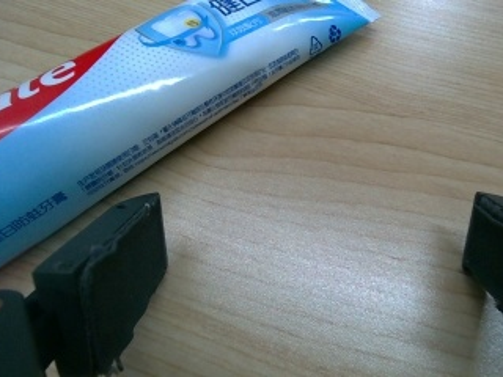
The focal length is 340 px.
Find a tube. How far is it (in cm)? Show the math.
Location: (110, 102)
Edges: (93, 47), (164, 155)
Size in pixels = √((164 − 93)² + (155 − 47)²) = 129 px
Actual size ≈ 3.9 cm
Distance = focal length × actual size / size in pixels = 340 × 3.9 / 129 = 10.3 cm
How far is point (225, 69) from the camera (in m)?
0.111
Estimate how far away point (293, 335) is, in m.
0.094
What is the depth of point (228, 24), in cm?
11.9
